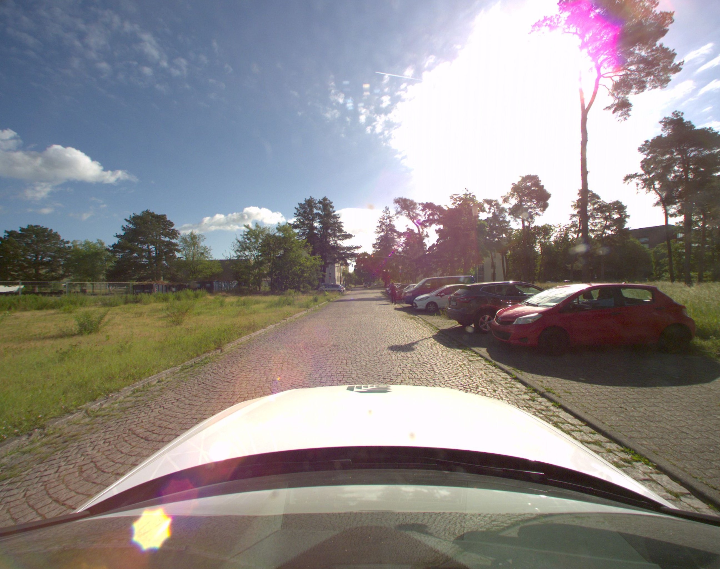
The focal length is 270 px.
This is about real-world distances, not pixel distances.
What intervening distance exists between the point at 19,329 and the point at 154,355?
8.46 m

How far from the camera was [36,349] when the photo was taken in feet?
21.6

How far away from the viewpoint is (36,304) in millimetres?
15963

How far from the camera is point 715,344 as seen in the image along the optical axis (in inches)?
216

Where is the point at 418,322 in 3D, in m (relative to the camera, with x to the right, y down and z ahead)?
(2.20, 1.60, 11.12)

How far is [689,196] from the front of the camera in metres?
31.1

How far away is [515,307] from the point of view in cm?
658

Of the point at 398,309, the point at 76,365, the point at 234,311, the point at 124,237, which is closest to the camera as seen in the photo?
the point at 76,365

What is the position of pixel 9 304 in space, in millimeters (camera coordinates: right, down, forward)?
(-19937, 1179, 15096)

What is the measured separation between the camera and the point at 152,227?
61.9m

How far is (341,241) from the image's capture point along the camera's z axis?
63.5 meters

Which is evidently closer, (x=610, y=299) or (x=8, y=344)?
(x=610, y=299)

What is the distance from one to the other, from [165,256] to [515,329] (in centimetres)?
7343

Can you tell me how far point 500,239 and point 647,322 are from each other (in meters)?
74.7

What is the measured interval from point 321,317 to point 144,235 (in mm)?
66275

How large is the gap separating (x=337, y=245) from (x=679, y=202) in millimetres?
54642

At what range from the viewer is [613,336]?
571cm

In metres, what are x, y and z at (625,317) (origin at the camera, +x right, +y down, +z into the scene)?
(5.49, 0.72, 5.69)

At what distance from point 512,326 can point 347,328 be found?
499 cm

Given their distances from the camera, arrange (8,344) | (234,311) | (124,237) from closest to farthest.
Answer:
(8,344) < (234,311) < (124,237)

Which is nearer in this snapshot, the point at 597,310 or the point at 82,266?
the point at 597,310

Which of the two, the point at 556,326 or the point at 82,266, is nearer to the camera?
the point at 556,326

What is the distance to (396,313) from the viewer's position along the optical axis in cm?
1420
